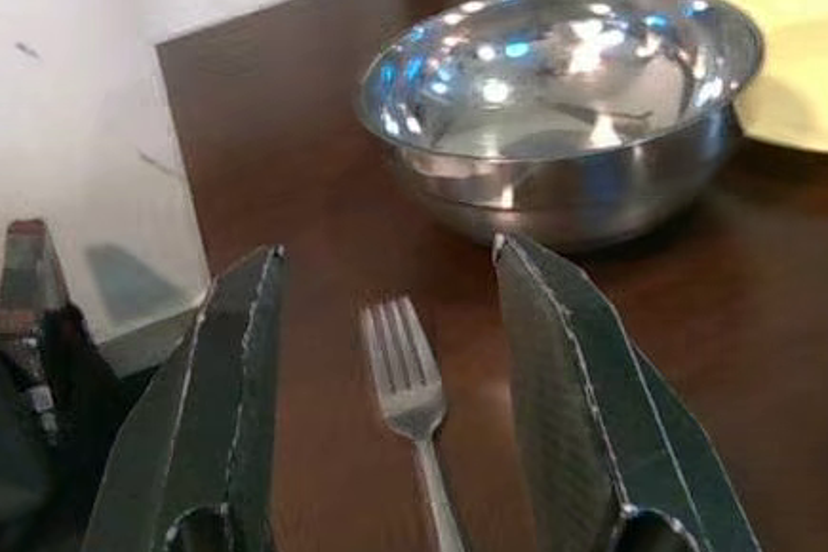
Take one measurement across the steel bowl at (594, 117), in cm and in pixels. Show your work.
Actual span ≈ 14.3 cm
Endpoints: (358, 117), (729, 117)
Apparent span = 729 - 358 = 371 px
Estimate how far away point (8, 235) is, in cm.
102.1
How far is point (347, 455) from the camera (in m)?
0.27
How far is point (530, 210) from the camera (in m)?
0.29
